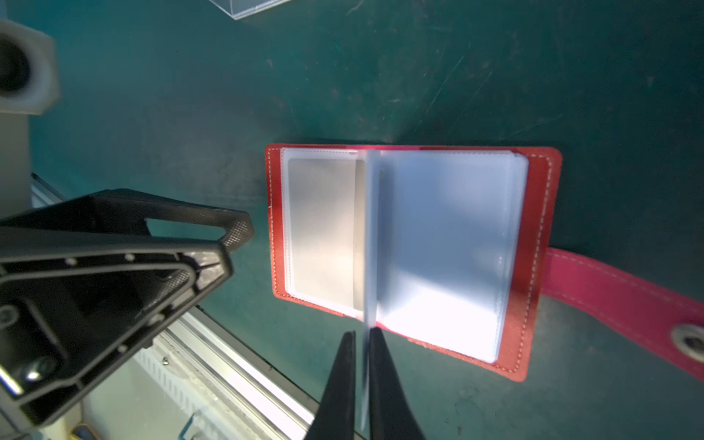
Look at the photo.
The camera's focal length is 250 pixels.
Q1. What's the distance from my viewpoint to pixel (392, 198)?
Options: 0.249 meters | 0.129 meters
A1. 0.129 meters

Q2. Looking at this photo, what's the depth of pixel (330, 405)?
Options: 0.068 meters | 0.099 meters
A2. 0.068 meters

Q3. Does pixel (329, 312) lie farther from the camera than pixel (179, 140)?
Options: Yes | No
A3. No

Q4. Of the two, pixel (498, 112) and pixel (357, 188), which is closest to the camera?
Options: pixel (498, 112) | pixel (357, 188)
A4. pixel (498, 112)

